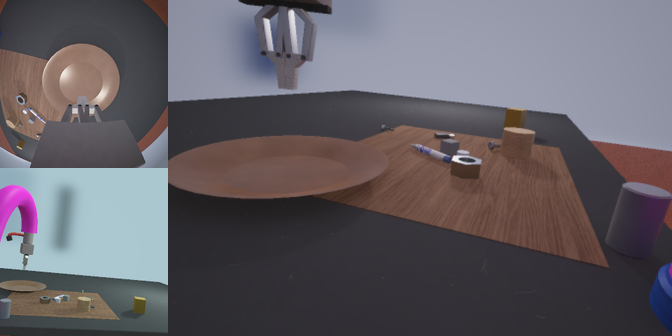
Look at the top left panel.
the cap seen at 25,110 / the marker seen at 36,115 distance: 49 mm
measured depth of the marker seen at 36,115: 272 mm
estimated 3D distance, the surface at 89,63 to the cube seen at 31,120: 303 mm
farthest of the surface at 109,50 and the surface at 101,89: the surface at 101,89
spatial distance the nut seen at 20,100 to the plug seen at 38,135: 216 mm
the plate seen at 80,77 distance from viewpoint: 243 mm
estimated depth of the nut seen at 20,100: 246 mm
